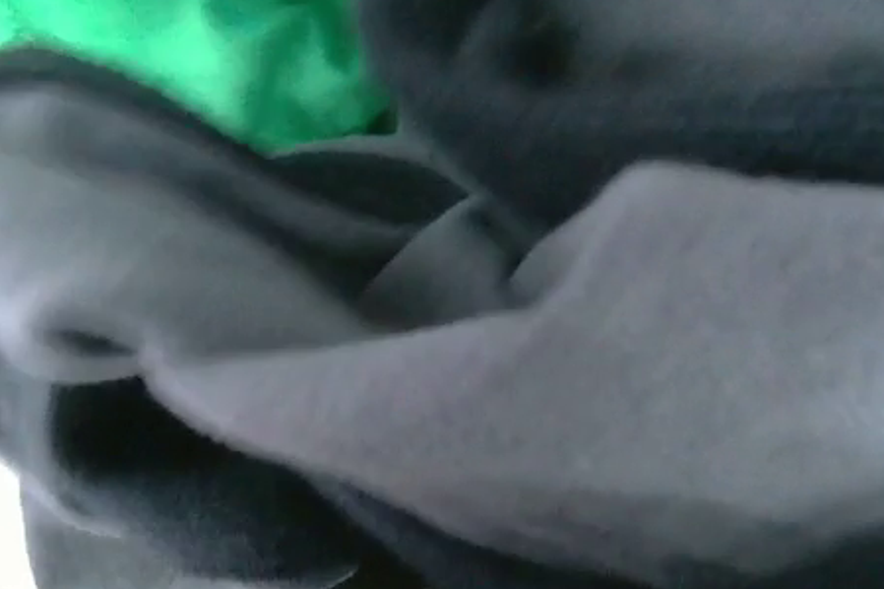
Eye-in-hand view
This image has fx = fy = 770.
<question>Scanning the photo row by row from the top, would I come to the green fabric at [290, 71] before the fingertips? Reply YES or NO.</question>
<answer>YES</answer>
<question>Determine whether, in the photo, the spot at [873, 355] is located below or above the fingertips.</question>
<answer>above</answer>
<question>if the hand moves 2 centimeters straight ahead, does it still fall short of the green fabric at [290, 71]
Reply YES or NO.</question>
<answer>YES</answer>
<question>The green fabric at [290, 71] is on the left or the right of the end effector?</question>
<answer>left</answer>
